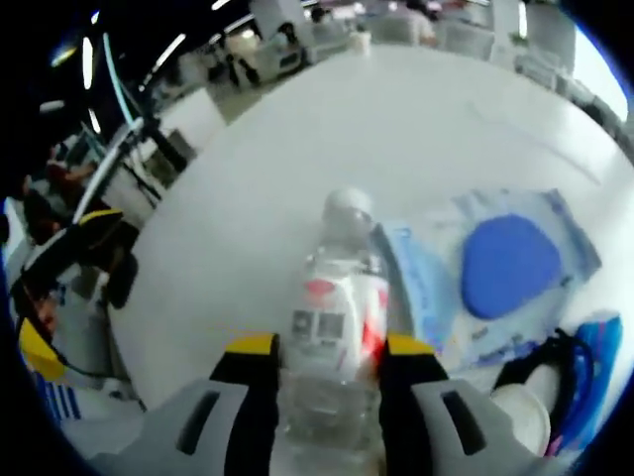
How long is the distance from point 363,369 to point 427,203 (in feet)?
0.47

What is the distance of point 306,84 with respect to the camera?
1.266 feet

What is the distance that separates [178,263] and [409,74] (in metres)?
0.54

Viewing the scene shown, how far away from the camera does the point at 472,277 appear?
0.12 m

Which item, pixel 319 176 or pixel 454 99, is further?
pixel 454 99

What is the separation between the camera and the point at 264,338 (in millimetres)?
94

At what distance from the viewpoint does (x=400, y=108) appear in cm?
24.8

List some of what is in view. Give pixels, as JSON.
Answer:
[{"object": "black cable", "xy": [555, 361]}, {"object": "clear plastic packet", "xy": [506, 273]}, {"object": "clear plastic water bottle", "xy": [337, 297]}]

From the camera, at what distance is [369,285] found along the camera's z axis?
9.2cm

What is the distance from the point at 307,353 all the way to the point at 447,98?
1.284 ft

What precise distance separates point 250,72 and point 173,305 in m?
4.67

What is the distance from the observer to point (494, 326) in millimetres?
98

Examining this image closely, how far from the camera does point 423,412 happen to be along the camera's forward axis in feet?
0.14

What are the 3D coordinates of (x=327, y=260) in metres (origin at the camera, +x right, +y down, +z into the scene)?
(0.001, 0.009, 0.101)

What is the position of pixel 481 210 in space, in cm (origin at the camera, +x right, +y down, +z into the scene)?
(12.6, -2.5, 13.5)

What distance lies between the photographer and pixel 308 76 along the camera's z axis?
16.71 inches

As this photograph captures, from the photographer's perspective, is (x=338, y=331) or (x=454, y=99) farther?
(x=454, y=99)

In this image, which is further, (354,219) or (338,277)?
(354,219)
